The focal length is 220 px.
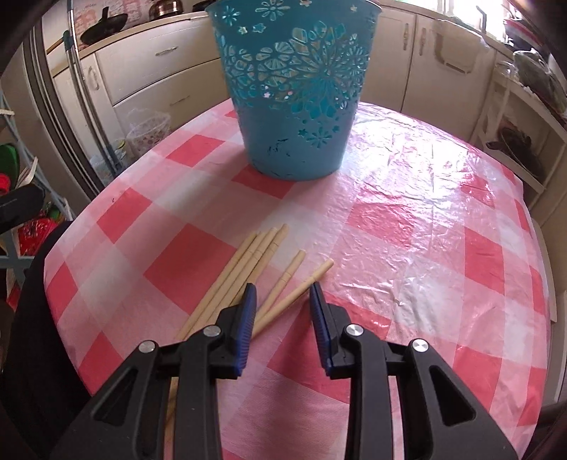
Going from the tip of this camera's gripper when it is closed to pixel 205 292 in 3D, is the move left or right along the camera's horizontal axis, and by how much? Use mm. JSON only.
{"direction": "left", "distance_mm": 52}

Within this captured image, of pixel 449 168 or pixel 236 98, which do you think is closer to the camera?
pixel 236 98

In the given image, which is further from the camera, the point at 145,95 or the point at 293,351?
the point at 145,95

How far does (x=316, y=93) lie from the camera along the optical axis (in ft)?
0.398

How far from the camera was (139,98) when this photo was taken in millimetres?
764

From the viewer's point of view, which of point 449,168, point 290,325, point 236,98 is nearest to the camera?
point 290,325

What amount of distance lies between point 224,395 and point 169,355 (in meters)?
0.049

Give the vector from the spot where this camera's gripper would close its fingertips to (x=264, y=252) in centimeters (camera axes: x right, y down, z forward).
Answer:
(-1.4, -2.6, 2.0)

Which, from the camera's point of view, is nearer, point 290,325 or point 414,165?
point 290,325

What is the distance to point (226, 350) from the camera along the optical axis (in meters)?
0.073

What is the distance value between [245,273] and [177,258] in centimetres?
5.5

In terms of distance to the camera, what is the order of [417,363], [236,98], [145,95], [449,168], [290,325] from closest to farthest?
[417,363] < [290,325] < [236,98] < [449,168] < [145,95]

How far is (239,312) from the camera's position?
9.4 centimetres

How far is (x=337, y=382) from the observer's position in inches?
3.83

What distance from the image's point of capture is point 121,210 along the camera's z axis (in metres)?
0.179

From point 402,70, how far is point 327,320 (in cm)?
107.9

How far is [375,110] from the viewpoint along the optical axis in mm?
292

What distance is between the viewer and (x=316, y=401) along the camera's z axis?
9.2cm

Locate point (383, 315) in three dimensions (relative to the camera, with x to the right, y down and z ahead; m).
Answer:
(0.062, 0.048, 0.119)

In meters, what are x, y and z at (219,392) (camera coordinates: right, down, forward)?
(-0.035, 0.086, 0.094)

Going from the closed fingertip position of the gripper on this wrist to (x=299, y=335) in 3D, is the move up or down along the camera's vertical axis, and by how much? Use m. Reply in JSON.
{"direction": "down", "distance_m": 0.020}

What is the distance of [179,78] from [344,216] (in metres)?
1.315

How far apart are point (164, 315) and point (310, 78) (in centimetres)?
18.0

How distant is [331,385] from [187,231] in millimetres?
148

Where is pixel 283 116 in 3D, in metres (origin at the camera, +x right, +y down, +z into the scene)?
(0.000, -0.085, 0.137)

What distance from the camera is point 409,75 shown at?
0.638 metres

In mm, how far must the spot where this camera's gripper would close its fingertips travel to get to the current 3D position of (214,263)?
54
